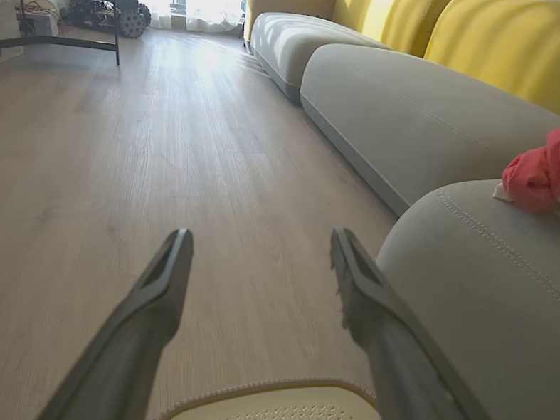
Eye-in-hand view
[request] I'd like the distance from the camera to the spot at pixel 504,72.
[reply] 1293 mm.
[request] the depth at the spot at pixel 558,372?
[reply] 353 mm.
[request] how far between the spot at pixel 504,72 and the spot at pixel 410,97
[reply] 585 mm.
